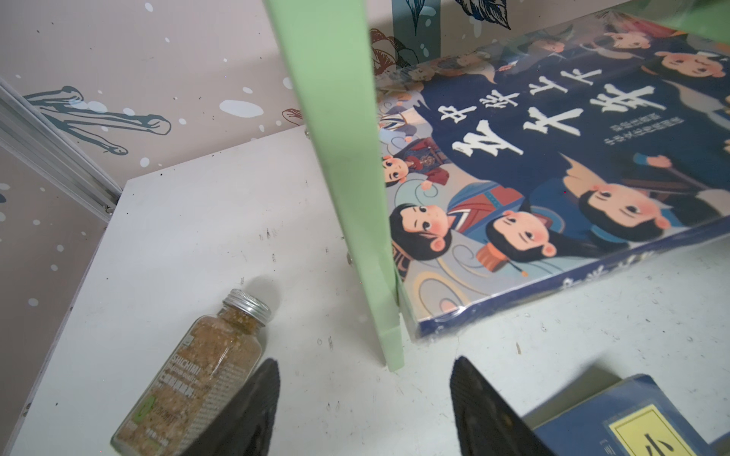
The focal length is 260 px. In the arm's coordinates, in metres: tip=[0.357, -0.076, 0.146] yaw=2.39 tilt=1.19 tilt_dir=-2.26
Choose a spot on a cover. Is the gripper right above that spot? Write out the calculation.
Cover: at (629, 421)
Going straight down, the gripper lands at: (387, 417)
Gap right in the picture ≈ 0.153 m
Gap up in the picture ≈ -0.008 m
Picture right, in the arm's axes = (cos(yaw), sin(yaw)) = (cos(2.39), sin(2.39)) = (-0.731, 0.683)
Picture up, in the arm's axes = (-sin(yaw), cos(yaw)) = (-0.683, -0.731)
Move = gap right · picture right + gap up · picture up = 0.153 · (-0.731, 0.683) + (-0.008) · (-0.683, -0.731) = (-0.106, 0.110) m
New position = tip + move = (0.357, -0.076) + (-0.106, 0.110) = (0.251, 0.034) m
Length of the move = √((-0.106)² + 0.110²) = 0.153 m
Lined up (within 0.02 m)? 0.153 ≥ 0.02, so no
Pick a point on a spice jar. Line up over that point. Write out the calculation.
Spice jar: at (201, 377)
Going straight down, the gripper lands at: (387, 417)
Gap right in the picture ≈ -0.126 m
Gap up in the picture ≈ 0.021 m
Picture right, in the arm's axes = (cos(yaw), sin(yaw)) = (cos(2.39), sin(2.39)) = (-0.731, 0.683)
Picture up, in the arm's axes = (-sin(yaw), cos(yaw)) = (-0.683, -0.731)
Move = gap right · picture right + gap up · picture up = -0.126 · (-0.731, 0.683) + 0.021 · (-0.683, -0.731) = (0.078, -0.101) m
New position = tip + move = (0.357, -0.076) + (0.078, -0.101) = (0.435, -0.177) m
Length of the move = √(0.078² + (-0.101)²) = 0.128 m
Lined up already (within 0.02 m)? 0.128 ≥ 0.02, so no
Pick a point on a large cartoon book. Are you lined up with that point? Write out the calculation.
Large cartoon book: at (556, 140)
Going straight down, the gripper lands at: (387, 417)
Gap right in the picture ≈ 0.098 m
Gap up in the picture ≈ 0.085 m
Picture right, in the arm's axes = (cos(yaw), sin(yaw)) = (cos(2.39), sin(2.39)) = (-0.731, 0.683)
Picture up, in the arm's axes = (-sin(yaw), cos(yaw)) = (-0.683, -0.731)
Move = gap right · picture right + gap up · picture up = 0.098 · (-0.731, 0.683) + 0.085 · (-0.683, -0.731) = (-0.130, 0.005) m
New position = tip + move = (0.357, -0.076) + (-0.130, 0.005) = (0.227, -0.071) m
Length of the move = √((-0.130)² + 0.005²) = 0.130 m
Lined up (within 0.02 m)? 0.130 ≥ 0.02, so no
